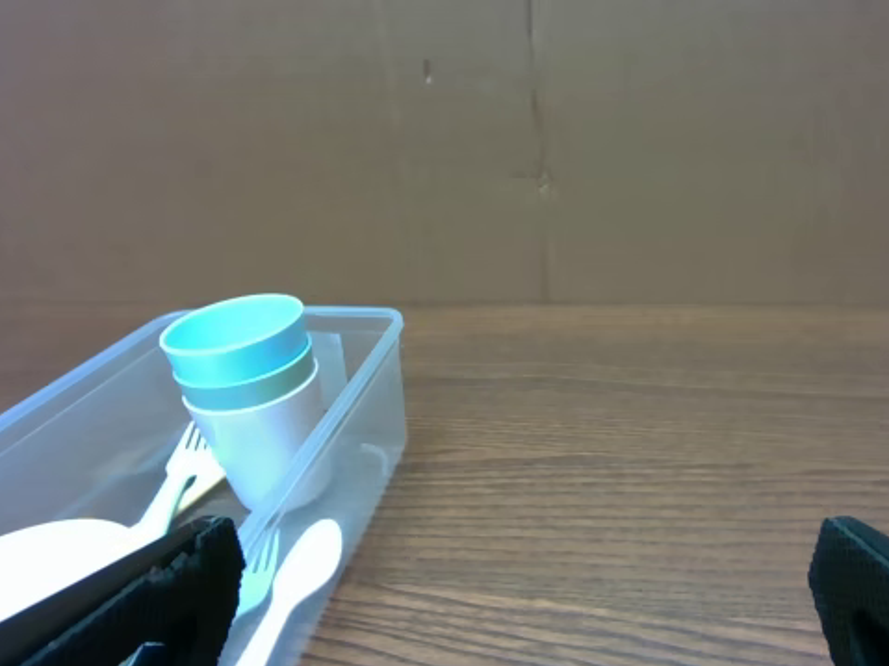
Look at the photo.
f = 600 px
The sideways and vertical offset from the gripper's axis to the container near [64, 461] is 262 millimetres left and 139 millimetres down.
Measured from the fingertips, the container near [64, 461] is 361 millimetres away.
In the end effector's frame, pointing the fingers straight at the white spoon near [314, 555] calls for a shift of 108 millimetres left and 168 millimetres down.
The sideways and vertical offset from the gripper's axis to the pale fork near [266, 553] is 103 millimetres left and 113 millimetres down.
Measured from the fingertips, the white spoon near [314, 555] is 260 millimetres away.
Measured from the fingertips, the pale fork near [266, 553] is 190 millimetres away.
